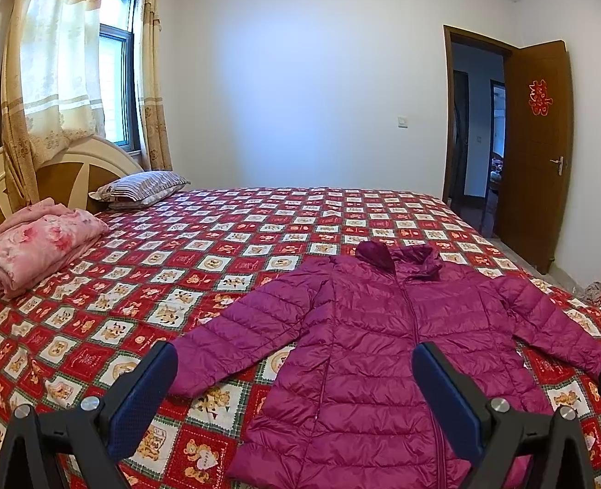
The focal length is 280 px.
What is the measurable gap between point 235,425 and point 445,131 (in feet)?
8.64

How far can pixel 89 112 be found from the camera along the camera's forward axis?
1152 millimetres

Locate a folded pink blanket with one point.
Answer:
[32, 247]

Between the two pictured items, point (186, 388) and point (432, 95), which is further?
point (432, 95)

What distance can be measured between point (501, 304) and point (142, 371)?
0.60 m

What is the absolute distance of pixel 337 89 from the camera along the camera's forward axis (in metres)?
2.10

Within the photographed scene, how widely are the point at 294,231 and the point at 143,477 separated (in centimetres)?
81.4

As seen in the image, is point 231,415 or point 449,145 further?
point 449,145

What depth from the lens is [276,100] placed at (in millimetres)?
2162

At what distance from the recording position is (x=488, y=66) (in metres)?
2.94

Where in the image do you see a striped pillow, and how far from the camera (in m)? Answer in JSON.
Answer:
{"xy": [139, 187], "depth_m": 1.331}

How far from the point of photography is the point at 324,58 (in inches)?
78.53

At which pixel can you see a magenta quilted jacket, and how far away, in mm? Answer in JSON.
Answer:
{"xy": [382, 358], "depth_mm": 389}

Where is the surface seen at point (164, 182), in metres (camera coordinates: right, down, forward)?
(-0.823, -0.387, 1.552)

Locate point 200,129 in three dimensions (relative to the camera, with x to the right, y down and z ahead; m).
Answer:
(-0.883, -1.035, 2.265)

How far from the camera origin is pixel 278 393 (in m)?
0.33

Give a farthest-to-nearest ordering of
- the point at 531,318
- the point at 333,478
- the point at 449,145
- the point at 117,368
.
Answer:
the point at 449,145 → the point at 531,318 → the point at 117,368 → the point at 333,478

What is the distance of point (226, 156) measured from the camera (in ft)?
7.75

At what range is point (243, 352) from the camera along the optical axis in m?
0.42

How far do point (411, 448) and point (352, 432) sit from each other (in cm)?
7.7
